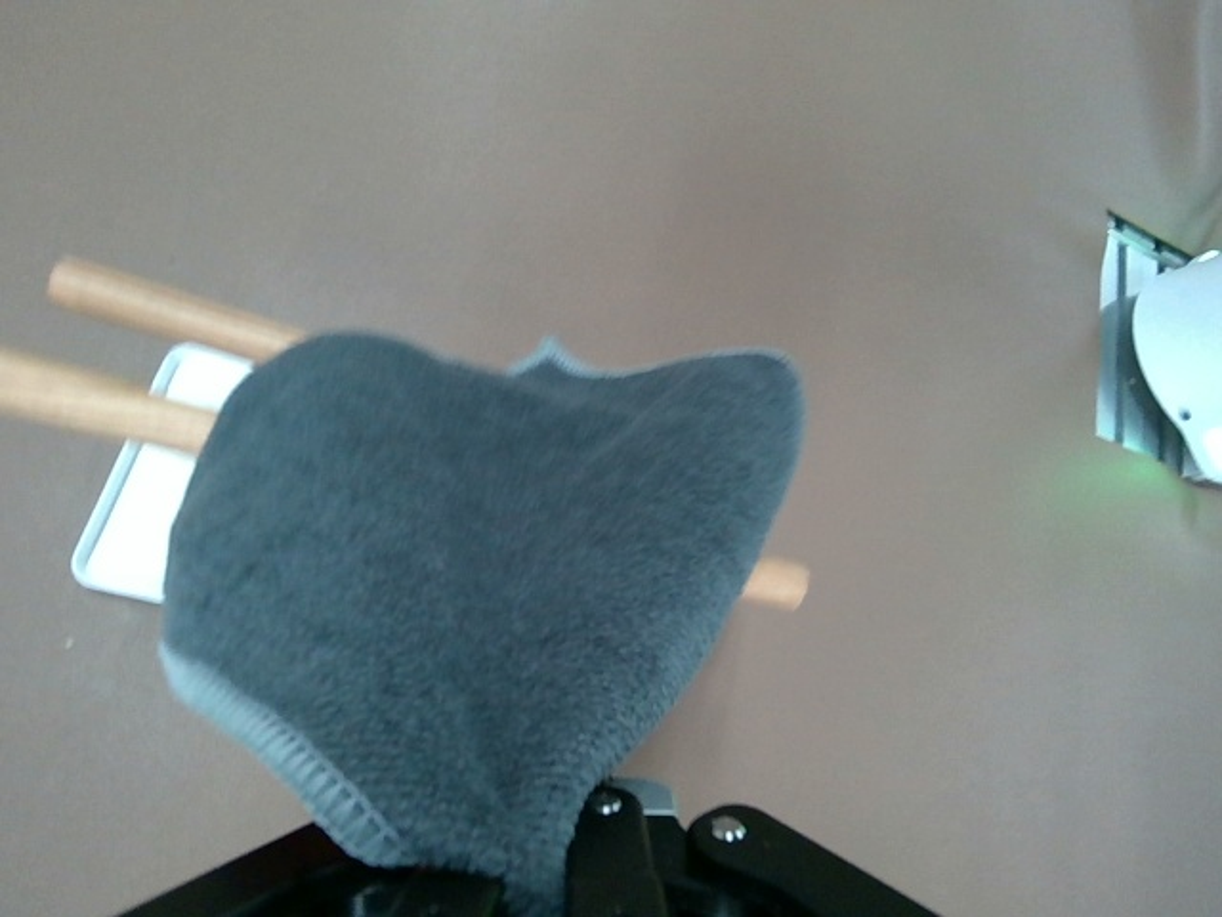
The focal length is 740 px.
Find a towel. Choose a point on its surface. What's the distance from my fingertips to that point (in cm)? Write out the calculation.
Where the fingertips would meet: pixel (570, 746), depth ≈ 16.4 cm
Towel: pixel (478, 574), depth ≈ 15.6 cm
Ahead = object depth - fingertip depth = 15.6 - 16.4 = -0.8 cm
Right of the fingertips ≈ -1.9 cm
Down from the fingertips ≈ -4.0 cm
Distance = sqrt(ahead^2 + right^2 + down^2) = sqrt((-0.8)^2 + (-1.9)^2 + (-4.0)^2) = 4.5 cm
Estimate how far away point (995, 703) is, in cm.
41.0
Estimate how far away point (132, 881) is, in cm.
26.0
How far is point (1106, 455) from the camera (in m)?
0.493
